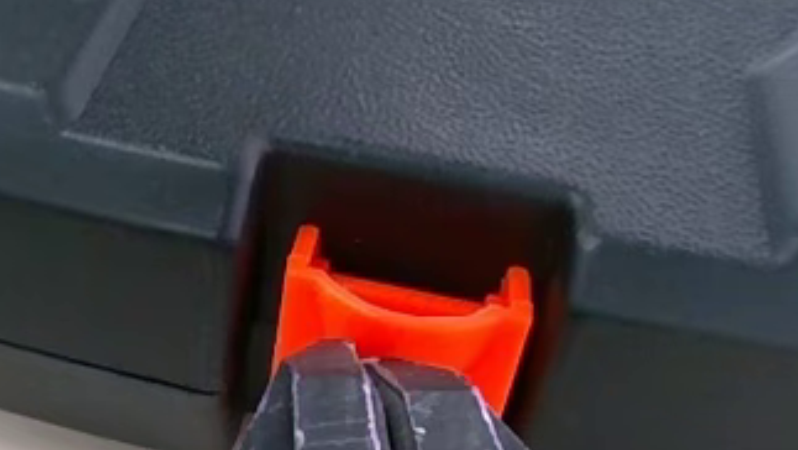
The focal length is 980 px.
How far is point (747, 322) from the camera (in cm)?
10.4
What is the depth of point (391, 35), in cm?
12.4
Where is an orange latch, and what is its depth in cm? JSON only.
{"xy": [403, 315], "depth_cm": 10.6}
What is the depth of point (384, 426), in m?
0.083
